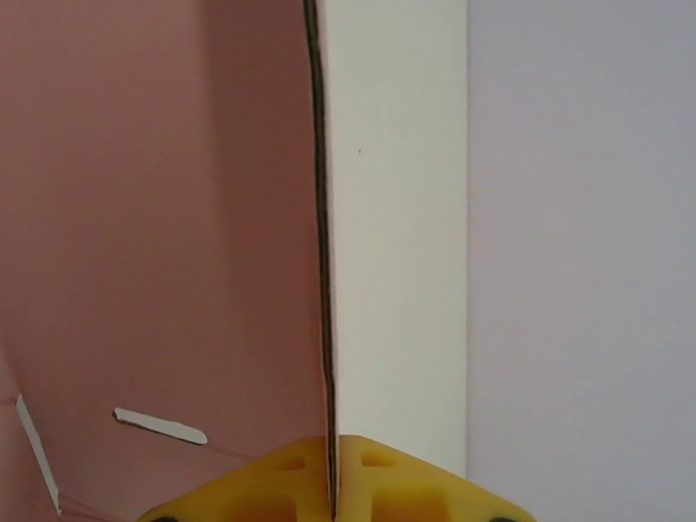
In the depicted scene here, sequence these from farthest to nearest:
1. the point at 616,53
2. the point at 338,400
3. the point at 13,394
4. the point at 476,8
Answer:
the point at 476,8 > the point at 616,53 > the point at 338,400 > the point at 13,394

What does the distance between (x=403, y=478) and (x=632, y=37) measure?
471 mm

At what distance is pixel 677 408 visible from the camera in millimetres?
441

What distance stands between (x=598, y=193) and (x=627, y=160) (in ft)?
0.114

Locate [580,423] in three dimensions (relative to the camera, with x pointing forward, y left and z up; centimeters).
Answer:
(48.6, -22.4, -15.7)

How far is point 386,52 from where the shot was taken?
0.349 metres

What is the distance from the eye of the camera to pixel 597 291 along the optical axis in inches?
18.25

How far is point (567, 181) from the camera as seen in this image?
465 millimetres

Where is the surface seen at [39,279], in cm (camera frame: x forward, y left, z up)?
(13.7, 8.7, -0.5)

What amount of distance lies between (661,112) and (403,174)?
0.227 meters

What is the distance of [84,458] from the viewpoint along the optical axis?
15.1 centimetres

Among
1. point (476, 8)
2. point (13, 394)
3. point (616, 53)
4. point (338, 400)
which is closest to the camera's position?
point (13, 394)

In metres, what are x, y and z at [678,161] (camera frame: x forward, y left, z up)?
(0.420, -0.271, 0.082)

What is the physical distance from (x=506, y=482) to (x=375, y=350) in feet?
0.958

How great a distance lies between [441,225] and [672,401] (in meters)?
0.253

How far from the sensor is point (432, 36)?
0.417 m

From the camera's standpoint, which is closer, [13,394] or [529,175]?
[13,394]

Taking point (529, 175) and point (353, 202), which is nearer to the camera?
point (353, 202)

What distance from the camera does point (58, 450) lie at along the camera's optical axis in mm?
152

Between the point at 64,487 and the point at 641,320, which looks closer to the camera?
the point at 64,487

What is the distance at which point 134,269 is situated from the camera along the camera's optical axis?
0.424ft

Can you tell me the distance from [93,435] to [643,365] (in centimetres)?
45.7

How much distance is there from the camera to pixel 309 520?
0.063 m
